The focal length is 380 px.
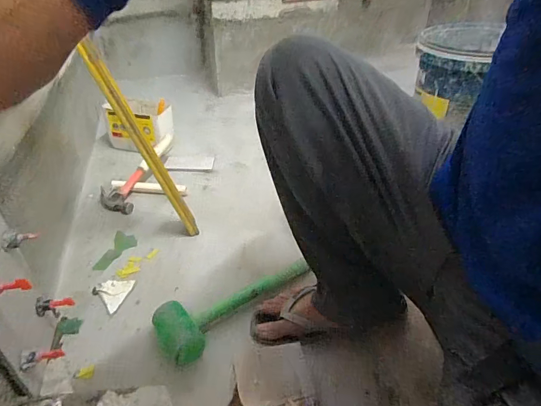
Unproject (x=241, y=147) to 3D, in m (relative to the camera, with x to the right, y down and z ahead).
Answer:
(-0.098, -0.187, 1.254)

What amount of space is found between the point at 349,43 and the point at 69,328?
214.2cm

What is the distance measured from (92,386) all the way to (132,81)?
161.4 cm

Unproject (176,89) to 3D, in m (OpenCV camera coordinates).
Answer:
(-0.512, -0.614, 1.977)

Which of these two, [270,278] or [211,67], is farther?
[211,67]

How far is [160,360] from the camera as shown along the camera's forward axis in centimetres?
64.9

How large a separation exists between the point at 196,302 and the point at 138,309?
11.4 cm

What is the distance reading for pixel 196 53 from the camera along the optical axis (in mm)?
1931

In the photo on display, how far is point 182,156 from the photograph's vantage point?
1.21 m

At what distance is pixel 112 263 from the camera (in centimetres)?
80.7

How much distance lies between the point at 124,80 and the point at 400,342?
5.680 feet

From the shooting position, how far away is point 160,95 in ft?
6.42

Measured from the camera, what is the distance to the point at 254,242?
2.927ft

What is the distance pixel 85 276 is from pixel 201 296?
0.26 metres

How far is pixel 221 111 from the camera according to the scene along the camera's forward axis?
4.939 ft

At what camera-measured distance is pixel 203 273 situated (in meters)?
0.80

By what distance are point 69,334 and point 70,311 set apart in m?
0.05

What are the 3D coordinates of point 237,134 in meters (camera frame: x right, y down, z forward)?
(-0.122, -0.249, 1.348)

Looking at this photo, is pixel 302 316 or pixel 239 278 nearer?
pixel 302 316

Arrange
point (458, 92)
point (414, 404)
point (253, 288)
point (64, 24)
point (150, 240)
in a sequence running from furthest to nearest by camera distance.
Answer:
point (458, 92) → point (150, 240) → point (253, 288) → point (414, 404) → point (64, 24)

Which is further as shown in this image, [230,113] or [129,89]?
[129,89]

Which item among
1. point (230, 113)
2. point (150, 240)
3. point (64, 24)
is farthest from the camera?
point (230, 113)

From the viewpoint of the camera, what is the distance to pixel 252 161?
3.891 feet
